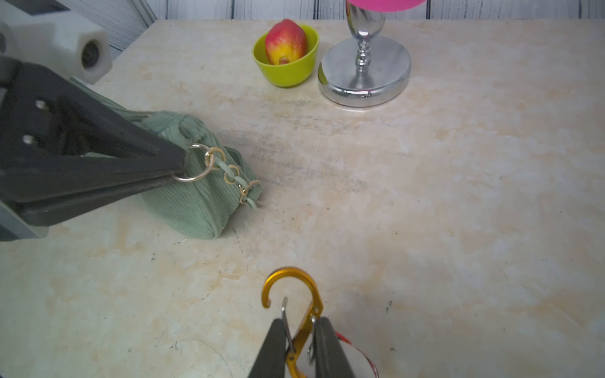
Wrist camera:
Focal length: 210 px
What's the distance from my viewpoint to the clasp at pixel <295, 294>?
8.6 inches

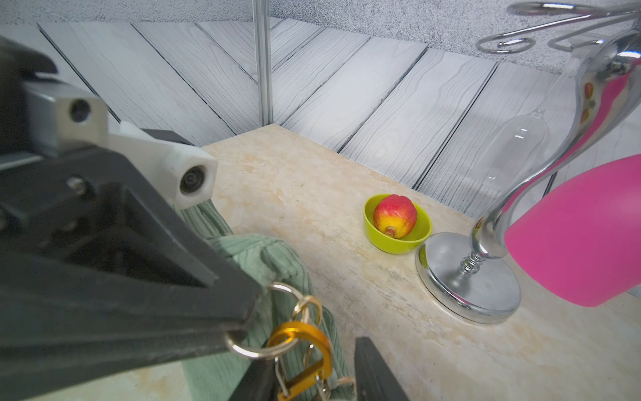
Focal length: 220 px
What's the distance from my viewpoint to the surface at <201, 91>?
20.8 inches

